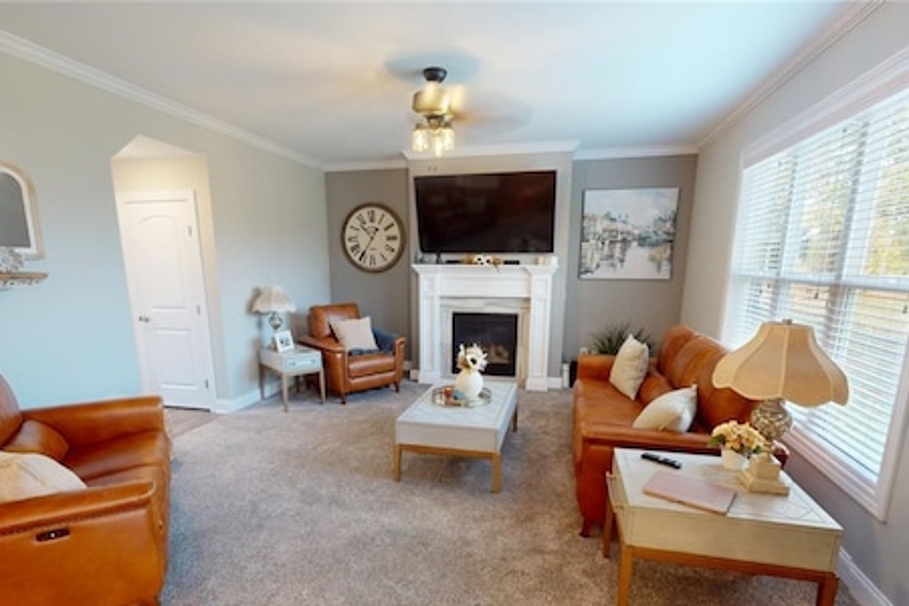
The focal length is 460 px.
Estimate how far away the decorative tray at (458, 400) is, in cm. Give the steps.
Edges: (432, 395), (491, 398)
Real size ≈ 41.7 cm
Size in pixels = √((491 − 432)² + (398 − 395)²) = 59 px
Depth = focal length × real size ÷ size in pixels = 460 × 41.7 ÷ 59 = 325.1 cm
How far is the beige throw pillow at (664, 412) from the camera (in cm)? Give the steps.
Edges: (637, 416), (695, 415)
Real size ≈ 29.5 cm
Size in pixels = √((695 − 637)² + (416 − 415)²) = 58 px
Depth = focal length × real size ÷ size in pixels = 460 × 29.5 ÷ 58 = 234.0 cm
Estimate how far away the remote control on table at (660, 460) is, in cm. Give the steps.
Edges: (640, 454), (681, 466)
Real size ≈ 17.9 cm
Size in pixels = √((681 − 640)² + (466 − 454)²) = 43 px
Depth = focal length × real size ÷ size in pixels = 460 × 17.9 ÷ 43 = 191.5 cm
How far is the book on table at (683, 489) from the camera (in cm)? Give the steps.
Edges: (648, 479), (733, 503)
Real size ≈ 31.9 cm
Size in pixels = √((733 − 648)² + (503 − 479)²) = 88 px
Depth = focal length × real size ÷ size in pixels = 460 × 31.9 ÷ 88 = 166.8 cm
